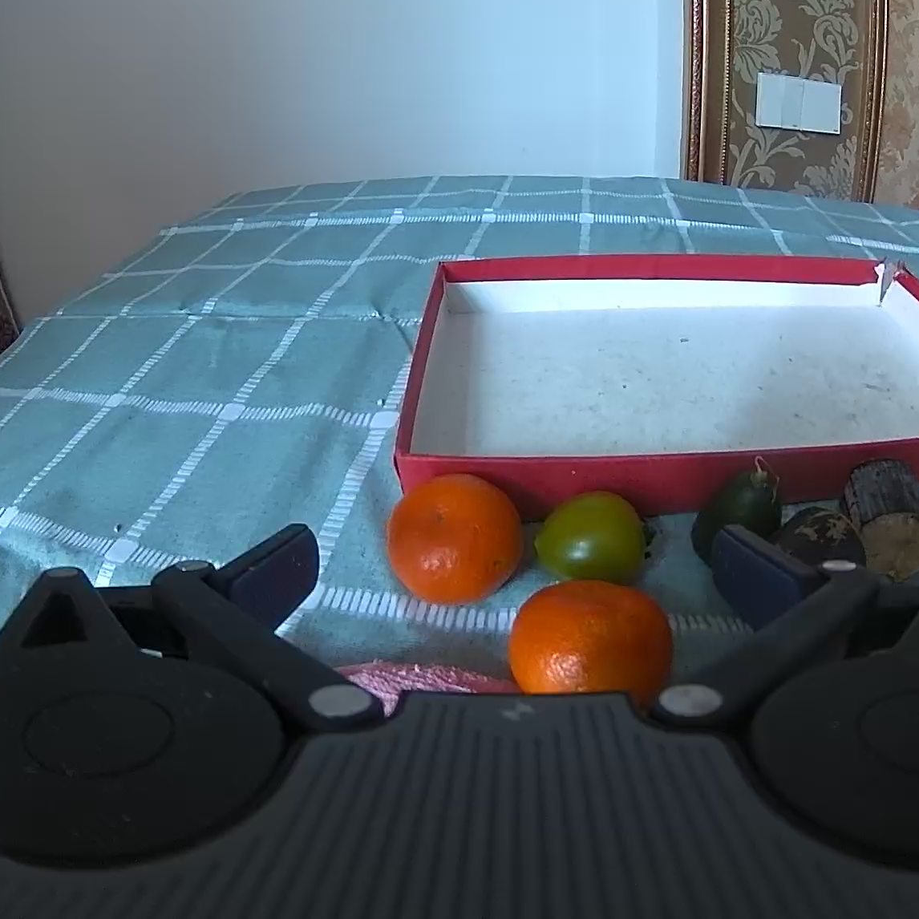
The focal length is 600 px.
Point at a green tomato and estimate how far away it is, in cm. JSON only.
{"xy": [591, 536], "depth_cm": 18.2}
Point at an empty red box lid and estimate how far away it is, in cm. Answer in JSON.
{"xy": [694, 475], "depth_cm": 20.7}
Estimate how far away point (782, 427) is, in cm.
26.7
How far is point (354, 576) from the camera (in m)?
0.202
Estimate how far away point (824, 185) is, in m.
0.906
